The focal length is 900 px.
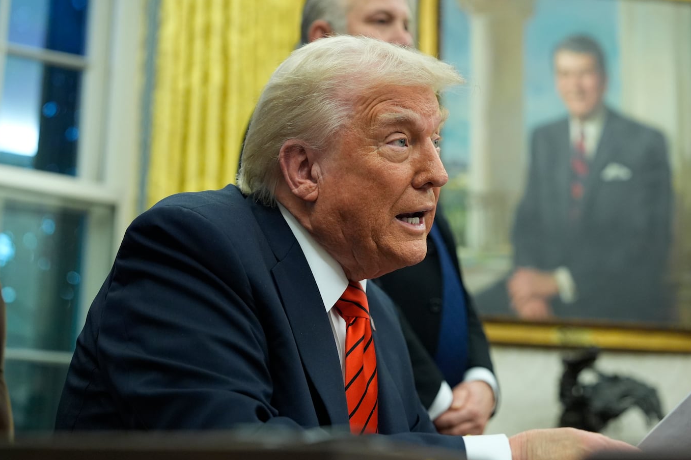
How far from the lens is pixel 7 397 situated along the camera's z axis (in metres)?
2.21

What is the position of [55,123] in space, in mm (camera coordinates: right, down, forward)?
(-1384, -509, 4329)

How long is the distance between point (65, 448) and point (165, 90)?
335 cm

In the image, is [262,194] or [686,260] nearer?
[262,194]

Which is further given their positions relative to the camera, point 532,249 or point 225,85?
point 532,249

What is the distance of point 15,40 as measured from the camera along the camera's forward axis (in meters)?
4.23

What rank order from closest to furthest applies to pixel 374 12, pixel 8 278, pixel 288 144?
pixel 288 144, pixel 374 12, pixel 8 278

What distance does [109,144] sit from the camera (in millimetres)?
4426

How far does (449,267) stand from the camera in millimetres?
2687

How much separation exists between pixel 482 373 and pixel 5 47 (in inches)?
111

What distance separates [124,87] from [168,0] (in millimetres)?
528

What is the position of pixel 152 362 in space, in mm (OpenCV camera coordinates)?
(-298, 204, 1398)

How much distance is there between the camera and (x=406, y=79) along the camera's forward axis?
6.06 feet

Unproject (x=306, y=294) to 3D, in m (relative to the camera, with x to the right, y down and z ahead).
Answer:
(-0.07, 0.12, 1.69)

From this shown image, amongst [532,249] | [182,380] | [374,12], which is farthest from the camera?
[532,249]

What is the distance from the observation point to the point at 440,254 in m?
2.67

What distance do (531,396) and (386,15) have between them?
2602 millimetres

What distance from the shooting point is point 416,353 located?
2.33 metres

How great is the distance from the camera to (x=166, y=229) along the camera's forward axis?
1554 mm

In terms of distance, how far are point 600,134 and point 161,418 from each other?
13.9 ft

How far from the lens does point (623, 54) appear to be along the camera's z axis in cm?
524

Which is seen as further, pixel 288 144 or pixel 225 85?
pixel 225 85

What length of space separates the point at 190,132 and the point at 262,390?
2.82 m
